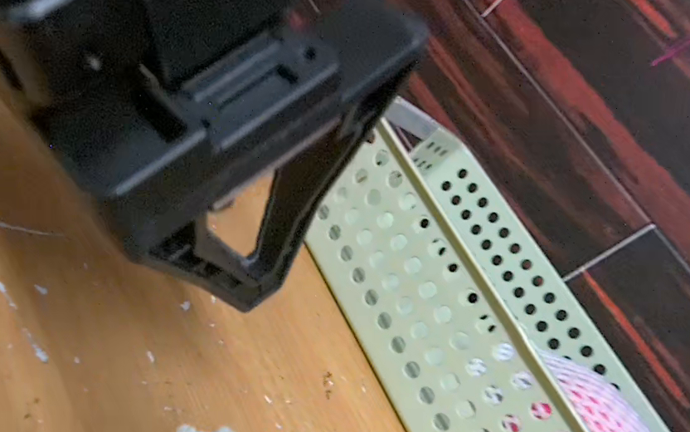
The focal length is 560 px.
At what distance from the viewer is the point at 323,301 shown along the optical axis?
1.136 ft

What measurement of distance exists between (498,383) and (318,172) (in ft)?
0.707

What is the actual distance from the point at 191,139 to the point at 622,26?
0.539 m

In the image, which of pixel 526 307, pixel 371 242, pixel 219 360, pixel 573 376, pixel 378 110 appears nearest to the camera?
pixel 378 110

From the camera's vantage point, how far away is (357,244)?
1.157 feet

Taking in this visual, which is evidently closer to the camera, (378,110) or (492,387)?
(378,110)

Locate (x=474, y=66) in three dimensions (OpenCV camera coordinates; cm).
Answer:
(11.1, -12.8, 60.1)

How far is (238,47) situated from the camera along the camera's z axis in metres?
0.094

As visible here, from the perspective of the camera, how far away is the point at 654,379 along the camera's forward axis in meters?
0.515

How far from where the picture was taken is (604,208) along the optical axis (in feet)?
1.776

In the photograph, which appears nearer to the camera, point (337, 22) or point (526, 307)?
point (337, 22)

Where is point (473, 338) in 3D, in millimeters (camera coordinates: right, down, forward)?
(63, 61, 315)

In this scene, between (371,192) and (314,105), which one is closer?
(314,105)

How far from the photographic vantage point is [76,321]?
18.2cm

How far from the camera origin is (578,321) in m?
0.486

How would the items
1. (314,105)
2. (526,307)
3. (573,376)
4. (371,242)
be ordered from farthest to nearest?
(526,307) → (573,376) → (371,242) → (314,105)

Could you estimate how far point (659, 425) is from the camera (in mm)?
455

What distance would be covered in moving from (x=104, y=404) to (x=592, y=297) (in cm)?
46.1

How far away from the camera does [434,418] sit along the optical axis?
1.054ft

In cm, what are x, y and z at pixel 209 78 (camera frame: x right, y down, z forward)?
(-2.2, -2.1, 9.0)

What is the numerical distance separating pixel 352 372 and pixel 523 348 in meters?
0.086

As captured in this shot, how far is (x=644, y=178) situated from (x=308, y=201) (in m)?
0.461
